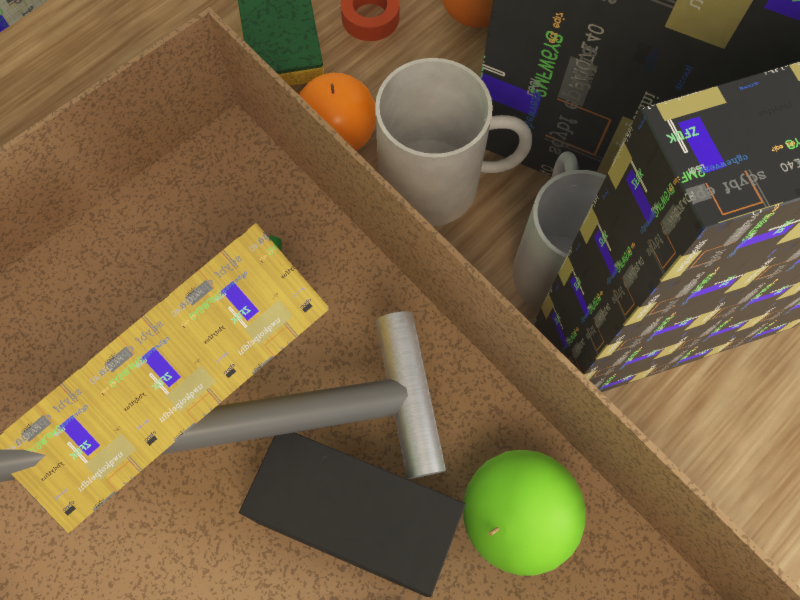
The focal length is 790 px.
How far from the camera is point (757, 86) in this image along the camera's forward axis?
34.5 cm

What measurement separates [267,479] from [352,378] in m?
0.132

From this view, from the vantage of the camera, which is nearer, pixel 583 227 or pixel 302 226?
pixel 583 227

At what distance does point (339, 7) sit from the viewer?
75.3cm

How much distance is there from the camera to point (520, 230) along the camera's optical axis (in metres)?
0.671

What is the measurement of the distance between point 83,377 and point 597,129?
0.403 m

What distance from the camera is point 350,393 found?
0.520 metres

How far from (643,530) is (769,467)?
112 mm

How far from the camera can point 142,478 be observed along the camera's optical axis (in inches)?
23.36

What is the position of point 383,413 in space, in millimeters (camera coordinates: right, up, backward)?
(-11, -75, -527)

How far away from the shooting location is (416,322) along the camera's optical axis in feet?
2.094

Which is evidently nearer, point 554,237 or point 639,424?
point 639,424

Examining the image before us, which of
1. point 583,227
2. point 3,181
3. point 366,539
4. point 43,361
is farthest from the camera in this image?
point 43,361

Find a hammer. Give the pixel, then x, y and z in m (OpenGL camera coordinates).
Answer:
[322, 409], at (-0.050, -0.071, -0.511)

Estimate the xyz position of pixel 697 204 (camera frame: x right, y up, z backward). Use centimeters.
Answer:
(12.2, 3.9, -32.4)

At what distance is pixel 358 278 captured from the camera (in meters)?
0.651

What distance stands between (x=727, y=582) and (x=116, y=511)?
434 millimetres

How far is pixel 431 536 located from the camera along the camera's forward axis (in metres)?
0.500
